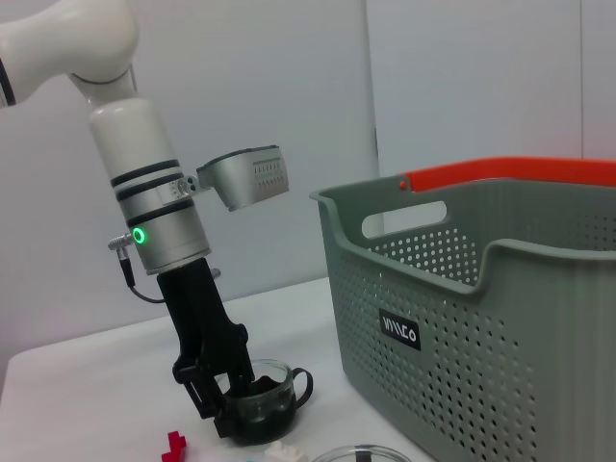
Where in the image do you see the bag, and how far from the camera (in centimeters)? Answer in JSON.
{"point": null, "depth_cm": null}
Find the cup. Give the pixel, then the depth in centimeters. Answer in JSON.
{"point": [265, 402], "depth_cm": 52.0}
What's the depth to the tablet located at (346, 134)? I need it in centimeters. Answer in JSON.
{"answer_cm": null}
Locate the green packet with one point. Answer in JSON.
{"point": null}
